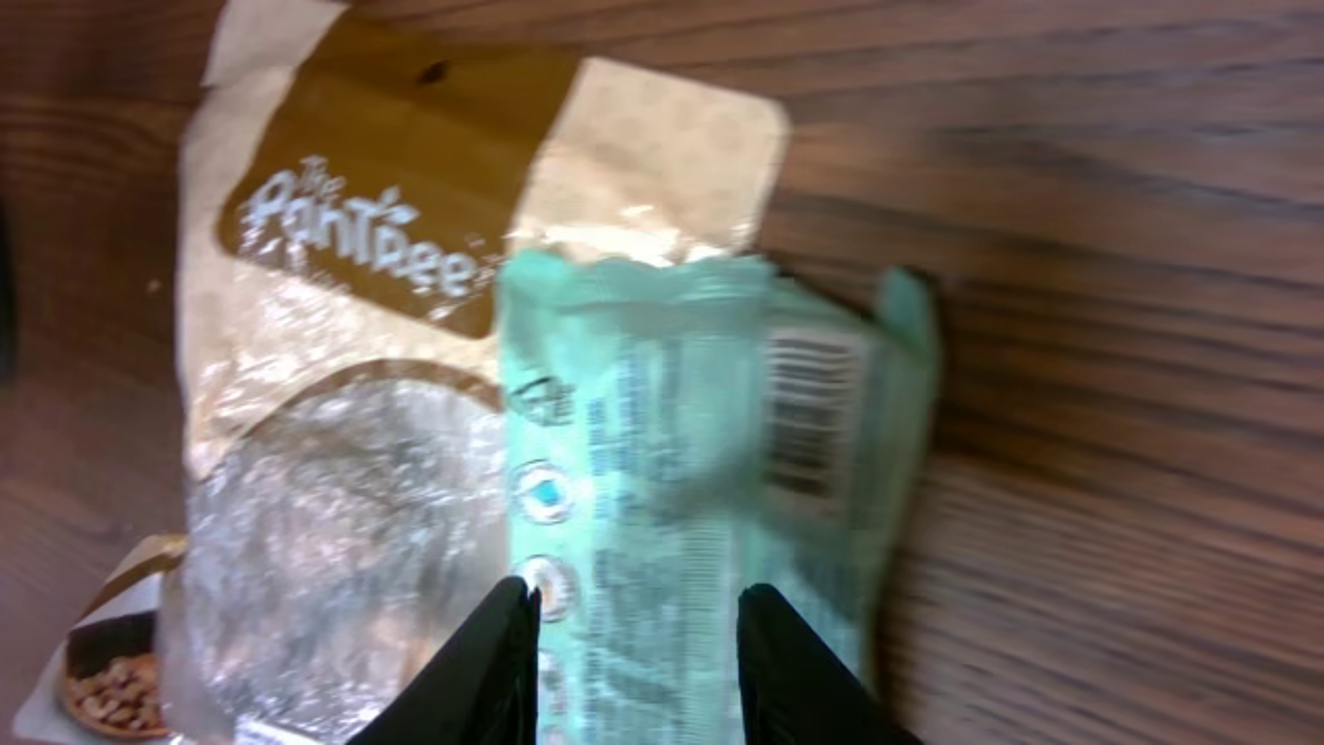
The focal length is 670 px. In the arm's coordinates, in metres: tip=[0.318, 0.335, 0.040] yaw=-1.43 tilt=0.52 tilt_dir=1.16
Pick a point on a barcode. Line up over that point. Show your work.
Barcode: pixel (816, 359)
Going straight down, the gripper lands at: (710, 556)
Gap right in the image ≈ 0.016 m
Gap up in the image ≈ 0.034 m
Image right, in the arm's axes = (cos(yaw), sin(yaw)) = (cos(-1.43), sin(-1.43)) = (0.140, -0.990)
Image up, in the arm's axes = (-sin(yaw), cos(yaw)) = (0.990, 0.140)
Move = gap right × image right + gap up × image up = 0.016 × (0.140, -0.990) + 0.034 × (0.990, 0.140) = (0.036, -0.011) m
Target = tip + move = (0.318, 0.335) + (0.036, -0.011) = (0.354, 0.324) m
Distance to move = √(0.036² + (-0.011)²) = 0.038 m
Lined up to begin with (within 0.02 m)? 0.038 ≥ 0.02, so no
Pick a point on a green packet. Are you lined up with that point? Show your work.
Green packet: pixel (718, 404)
Going straight down, the gripper lands at: (710, 556)
Gap right in the image ≈ 0.001 m
Gap up in the image ≈ 0.026 m
Image right, in the arm's axes = (cos(yaw), sin(yaw)) = (cos(-1.43), sin(-1.43)) = (0.140, -0.990)
Image up, in the arm's axes = (-sin(yaw), cos(yaw)) = (0.990, 0.140)
Move = gap right × image right + gap up × image up = 0.001 × (0.140, -0.990) + 0.026 × (0.990, 0.140) = (0.026, 0.003) m
Target = tip + move = (0.318, 0.335) + (0.026, 0.003) = (0.344, 0.338) m
Distance to move = √(0.026² + 0.003²) = 0.026 m
Lined up (within 0.02 m)? 0.026 ≥ 0.02, so no
